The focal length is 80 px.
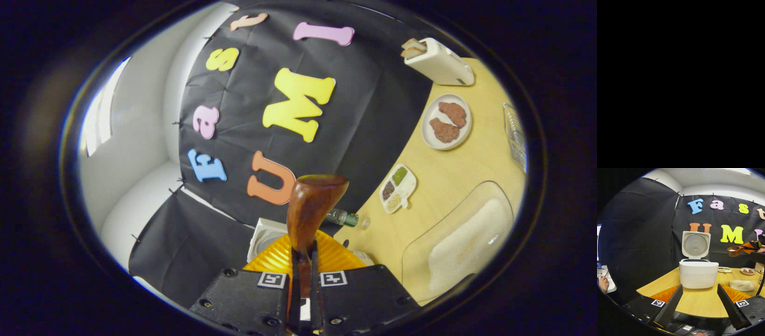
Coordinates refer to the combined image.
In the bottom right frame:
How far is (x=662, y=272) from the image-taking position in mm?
1047

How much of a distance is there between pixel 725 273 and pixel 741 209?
3.603ft

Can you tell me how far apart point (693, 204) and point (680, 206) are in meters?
0.21

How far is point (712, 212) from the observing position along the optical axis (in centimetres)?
89.9

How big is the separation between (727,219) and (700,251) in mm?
739

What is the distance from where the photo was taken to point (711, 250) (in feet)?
3.07

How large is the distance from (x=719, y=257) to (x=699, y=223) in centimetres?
62.6

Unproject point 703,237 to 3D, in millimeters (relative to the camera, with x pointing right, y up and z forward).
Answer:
(179, 132, 578)

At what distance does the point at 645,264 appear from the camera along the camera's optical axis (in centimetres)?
85.0

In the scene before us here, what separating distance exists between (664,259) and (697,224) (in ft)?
2.43

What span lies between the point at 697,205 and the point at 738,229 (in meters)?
0.77

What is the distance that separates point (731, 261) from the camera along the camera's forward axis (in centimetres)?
82.5

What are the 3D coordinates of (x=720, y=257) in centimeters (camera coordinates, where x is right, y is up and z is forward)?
(52.0, -8.1, 89.1)

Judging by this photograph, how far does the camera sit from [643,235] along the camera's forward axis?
0.79 meters

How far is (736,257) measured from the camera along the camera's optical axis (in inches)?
31.09

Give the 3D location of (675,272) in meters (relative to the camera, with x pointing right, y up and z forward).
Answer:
(-0.065, -0.213, 0.695)

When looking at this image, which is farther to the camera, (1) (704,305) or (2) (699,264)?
(2) (699,264)

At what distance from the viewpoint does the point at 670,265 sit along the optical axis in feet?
3.82

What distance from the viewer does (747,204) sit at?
0.60 metres

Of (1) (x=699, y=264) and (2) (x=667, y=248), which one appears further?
(2) (x=667, y=248)

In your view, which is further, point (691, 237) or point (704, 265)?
point (691, 237)
